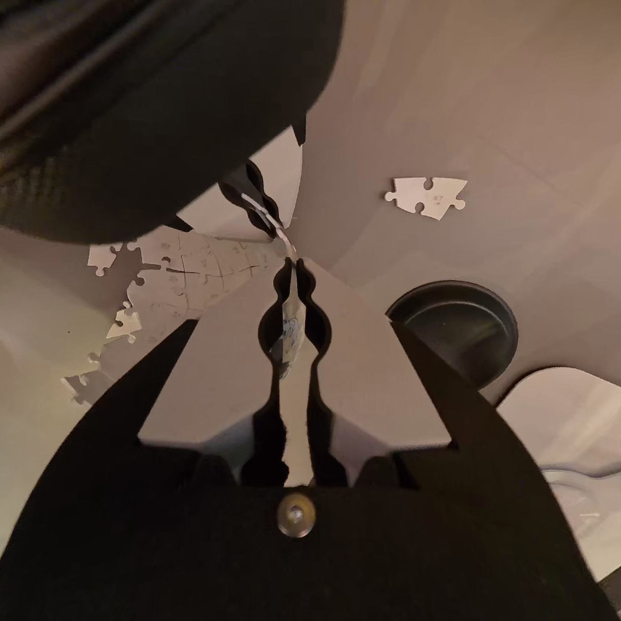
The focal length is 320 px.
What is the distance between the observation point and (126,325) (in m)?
0.254

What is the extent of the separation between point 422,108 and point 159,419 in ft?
0.649

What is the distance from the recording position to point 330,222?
20.8 centimetres

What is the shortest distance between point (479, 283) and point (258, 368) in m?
0.184

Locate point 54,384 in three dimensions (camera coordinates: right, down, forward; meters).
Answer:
(-0.236, 0.067, 0.291)

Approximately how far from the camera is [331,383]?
0.255 feet

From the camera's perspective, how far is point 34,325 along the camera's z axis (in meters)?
0.266

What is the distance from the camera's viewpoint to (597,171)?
0.598 ft

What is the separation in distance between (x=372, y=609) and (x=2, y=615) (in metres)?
0.048

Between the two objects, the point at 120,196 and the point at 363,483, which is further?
the point at 363,483

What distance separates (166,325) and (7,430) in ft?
0.777

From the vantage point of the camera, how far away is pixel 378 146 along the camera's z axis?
0.187 m

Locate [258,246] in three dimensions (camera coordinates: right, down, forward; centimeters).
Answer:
(-3.6, -4.5, 21.9)

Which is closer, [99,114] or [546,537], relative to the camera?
[99,114]

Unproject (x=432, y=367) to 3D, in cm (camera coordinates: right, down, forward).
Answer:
(3.0, 1.4, 8.4)

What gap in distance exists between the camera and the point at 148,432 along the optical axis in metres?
0.065

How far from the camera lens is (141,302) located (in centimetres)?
24.4

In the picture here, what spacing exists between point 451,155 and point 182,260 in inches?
7.38

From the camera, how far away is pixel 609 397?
0.768ft
